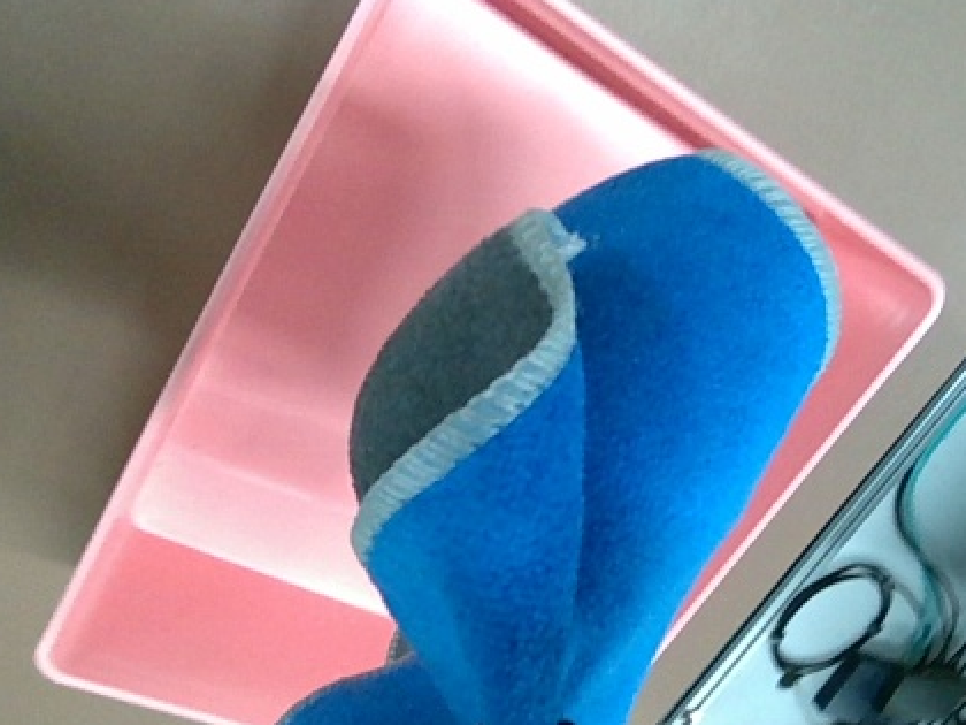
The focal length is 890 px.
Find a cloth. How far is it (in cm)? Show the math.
Pixel: (585, 461)
Edges: (354, 414), (687, 592)
Apparent size = √((687 - 354)² + (592 - 414)²) = 378 px
Real size ≈ 6.6 cm
Depth = focal length · real size / apparent size = 890 · 6.6 / 378 = 15.5 cm
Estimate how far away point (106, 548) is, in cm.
36.1
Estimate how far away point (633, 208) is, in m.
0.172
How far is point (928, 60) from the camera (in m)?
0.411
